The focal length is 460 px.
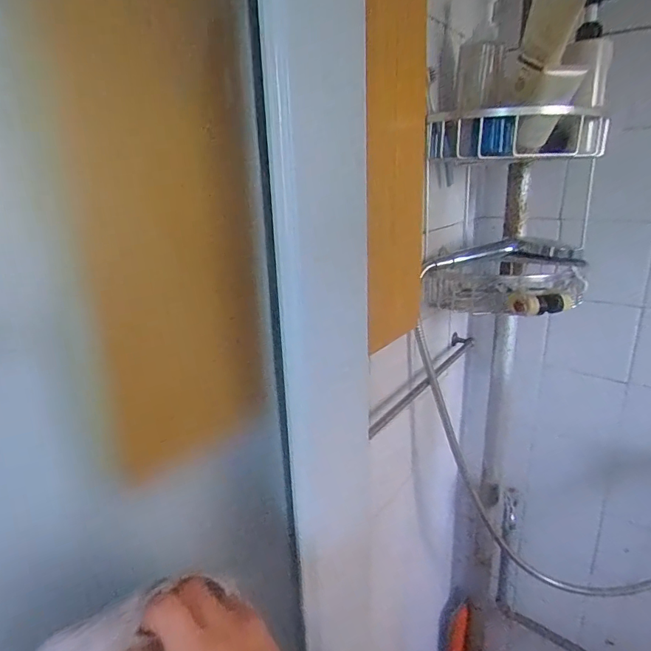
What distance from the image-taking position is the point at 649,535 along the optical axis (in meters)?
0.903

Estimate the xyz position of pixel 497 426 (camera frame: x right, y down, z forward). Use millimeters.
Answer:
(373, 220, 987)

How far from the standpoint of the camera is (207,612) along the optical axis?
0.935ft

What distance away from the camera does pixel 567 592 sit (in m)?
0.997

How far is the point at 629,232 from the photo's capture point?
0.834 meters

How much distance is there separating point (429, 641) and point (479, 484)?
1.315ft

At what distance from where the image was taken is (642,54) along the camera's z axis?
31.59 inches

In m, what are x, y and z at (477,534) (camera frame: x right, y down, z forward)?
(0.356, 0.489, 1.065)

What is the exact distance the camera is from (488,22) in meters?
0.627

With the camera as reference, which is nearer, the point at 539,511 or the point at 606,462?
the point at 606,462

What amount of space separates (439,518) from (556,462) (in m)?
0.294

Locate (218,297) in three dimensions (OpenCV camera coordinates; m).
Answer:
(-0.094, -0.025, 0.402)

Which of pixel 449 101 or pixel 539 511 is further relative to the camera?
pixel 539 511

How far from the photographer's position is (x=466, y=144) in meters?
0.632

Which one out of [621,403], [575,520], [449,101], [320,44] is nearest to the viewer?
[320,44]

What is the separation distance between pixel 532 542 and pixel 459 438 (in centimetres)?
28.4

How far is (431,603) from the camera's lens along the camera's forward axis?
1.086 m

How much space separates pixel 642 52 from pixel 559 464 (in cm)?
80.3

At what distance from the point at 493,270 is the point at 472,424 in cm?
36.6

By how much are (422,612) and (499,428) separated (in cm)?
48.5

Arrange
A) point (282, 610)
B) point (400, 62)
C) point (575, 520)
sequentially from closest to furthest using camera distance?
1. point (282, 610)
2. point (400, 62)
3. point (575, 520)

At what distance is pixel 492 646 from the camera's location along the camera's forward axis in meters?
1.129

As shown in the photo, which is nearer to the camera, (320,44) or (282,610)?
(320,44)
